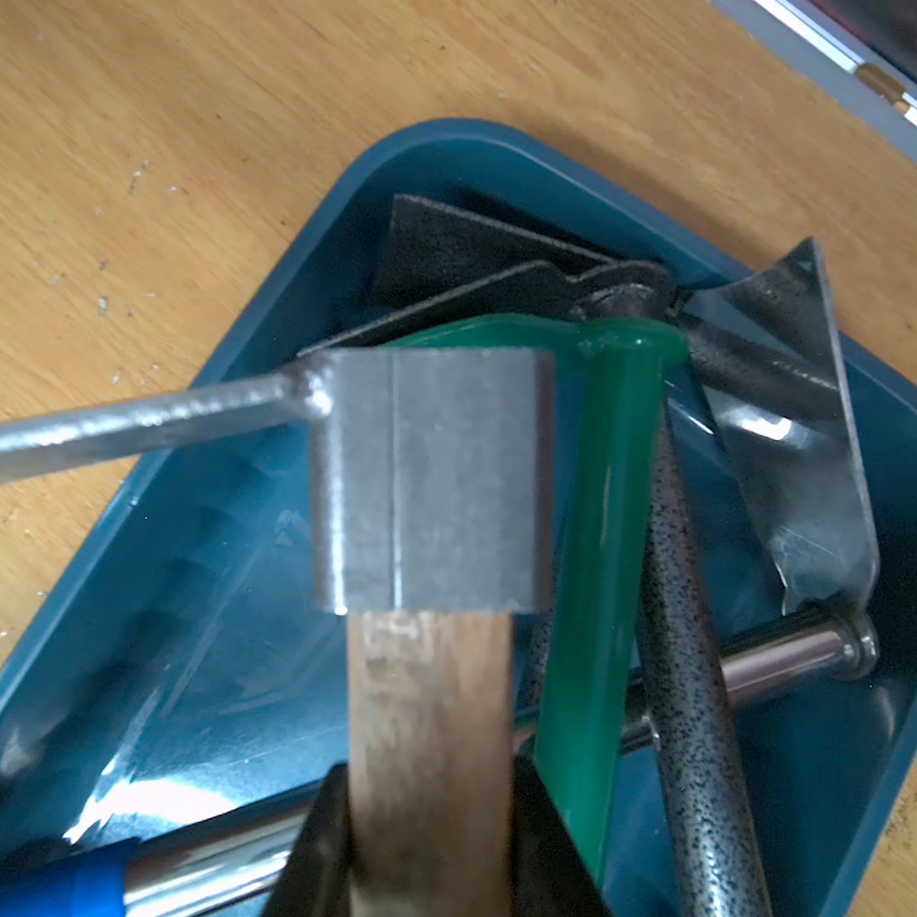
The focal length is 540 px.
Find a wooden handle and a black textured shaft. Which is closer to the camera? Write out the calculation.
Wooden handle: pixel (433, 851), depth: about 7.0 cm
Black textured shaft: pixel (724, 902), depth: about 13.8 cm
Compare the depths: 7.0 < 13.8
Closer: wooden handle
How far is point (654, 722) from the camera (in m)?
0.159
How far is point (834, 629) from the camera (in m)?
0.184
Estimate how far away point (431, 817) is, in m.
0.070
